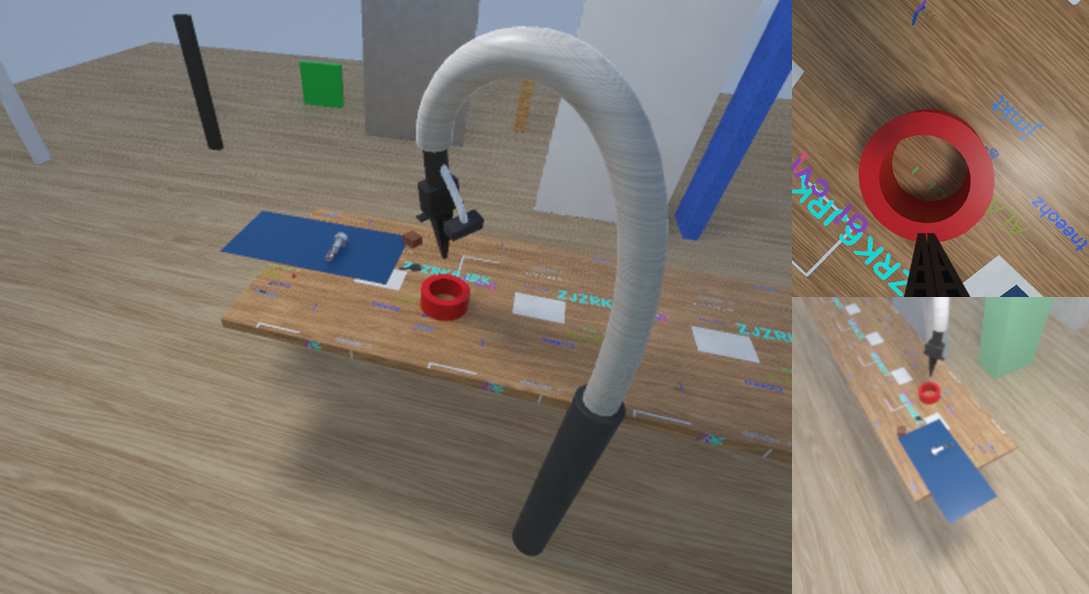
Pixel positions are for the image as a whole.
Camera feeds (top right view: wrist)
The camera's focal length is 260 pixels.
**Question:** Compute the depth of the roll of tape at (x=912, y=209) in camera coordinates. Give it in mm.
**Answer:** 242 millimetres

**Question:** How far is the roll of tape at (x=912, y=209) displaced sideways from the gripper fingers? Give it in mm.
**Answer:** 4 millimetres left

